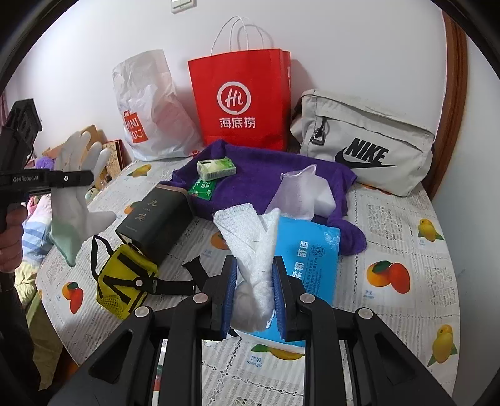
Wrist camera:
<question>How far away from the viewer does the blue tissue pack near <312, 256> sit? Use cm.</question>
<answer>Approx. 20.1 cm.</answer>
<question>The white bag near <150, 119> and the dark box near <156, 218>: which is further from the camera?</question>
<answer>The white bag.</answer>
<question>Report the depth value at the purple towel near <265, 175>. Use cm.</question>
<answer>Approx. 41.5 cm.</answer>
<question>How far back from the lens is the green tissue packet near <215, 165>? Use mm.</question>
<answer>Approx. 392 mm.</answer>
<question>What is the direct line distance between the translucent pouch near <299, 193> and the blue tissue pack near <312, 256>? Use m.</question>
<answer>Approx. 0.141 m.</answer>
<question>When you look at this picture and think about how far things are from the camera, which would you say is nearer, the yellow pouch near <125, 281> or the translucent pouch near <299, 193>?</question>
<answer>The yellow pouch.</answer>
